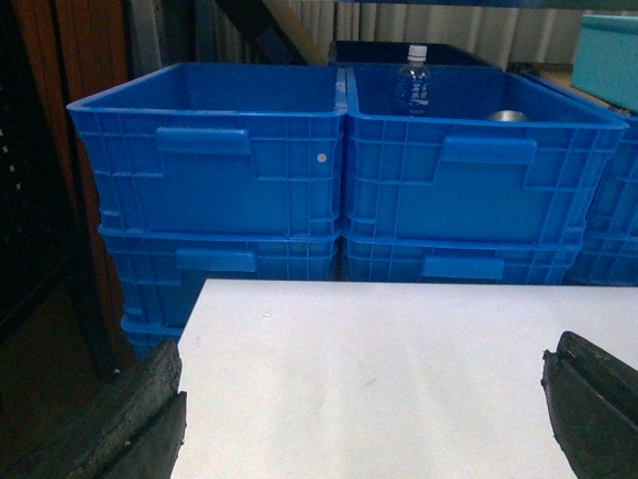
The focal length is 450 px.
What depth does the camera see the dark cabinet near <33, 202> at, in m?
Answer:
0.840 m.
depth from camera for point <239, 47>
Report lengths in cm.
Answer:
About 133.8 cm.
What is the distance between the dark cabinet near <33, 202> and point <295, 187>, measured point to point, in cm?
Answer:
The distance is about 58.7 cm.
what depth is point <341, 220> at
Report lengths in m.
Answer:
I'd estimate 0.585 m.
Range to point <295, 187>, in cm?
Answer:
The depth is 53.7 cm.
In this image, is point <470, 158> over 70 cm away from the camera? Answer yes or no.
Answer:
No
